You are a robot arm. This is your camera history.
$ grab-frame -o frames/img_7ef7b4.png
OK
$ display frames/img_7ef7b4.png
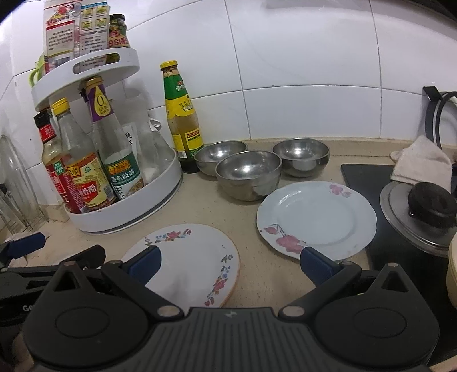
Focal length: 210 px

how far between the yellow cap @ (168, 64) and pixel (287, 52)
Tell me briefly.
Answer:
About 25.7 cm apart.
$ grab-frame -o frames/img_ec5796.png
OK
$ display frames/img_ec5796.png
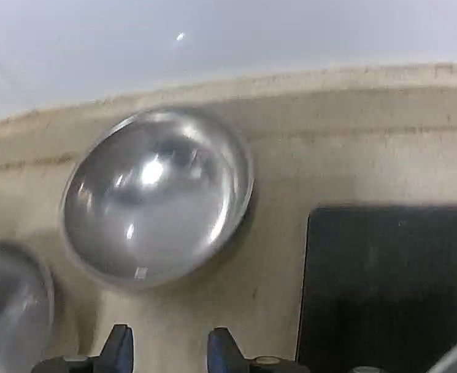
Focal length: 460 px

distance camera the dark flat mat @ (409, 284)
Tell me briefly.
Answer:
Roughly 23.0 cm.
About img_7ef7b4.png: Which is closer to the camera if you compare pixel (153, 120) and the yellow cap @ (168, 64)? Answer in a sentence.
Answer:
The yellow cap @ (168, 64) sits closer.
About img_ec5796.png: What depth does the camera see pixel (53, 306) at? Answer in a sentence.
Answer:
It's roughly 22.0 cm from the lens.
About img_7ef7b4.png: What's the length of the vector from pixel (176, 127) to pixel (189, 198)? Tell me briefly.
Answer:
Just about 16.6 cm.
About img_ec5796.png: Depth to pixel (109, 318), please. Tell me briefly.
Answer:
Somewhere near 27.4 cm.
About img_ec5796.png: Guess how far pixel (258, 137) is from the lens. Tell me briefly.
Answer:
31.7 cm or so.
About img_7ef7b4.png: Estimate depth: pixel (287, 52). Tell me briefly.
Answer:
Somewhere near 36.8 cm.
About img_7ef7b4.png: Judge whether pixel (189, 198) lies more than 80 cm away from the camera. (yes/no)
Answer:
No
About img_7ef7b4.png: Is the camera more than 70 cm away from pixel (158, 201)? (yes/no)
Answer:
No
